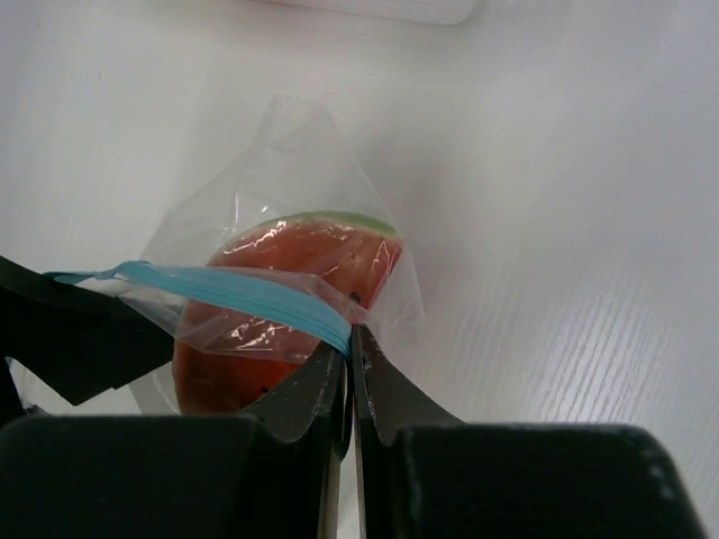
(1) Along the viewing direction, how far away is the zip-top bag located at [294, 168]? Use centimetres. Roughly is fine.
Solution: 29 centimetres.
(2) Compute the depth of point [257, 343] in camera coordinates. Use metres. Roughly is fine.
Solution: 0.18 metres.
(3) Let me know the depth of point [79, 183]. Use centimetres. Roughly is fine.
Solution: 35 centimetres.
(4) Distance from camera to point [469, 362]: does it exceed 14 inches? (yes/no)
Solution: No.
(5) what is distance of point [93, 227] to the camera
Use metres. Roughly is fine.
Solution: 0.34 metres.
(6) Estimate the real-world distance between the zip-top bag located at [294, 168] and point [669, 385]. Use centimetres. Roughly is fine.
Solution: 25 centimetres.
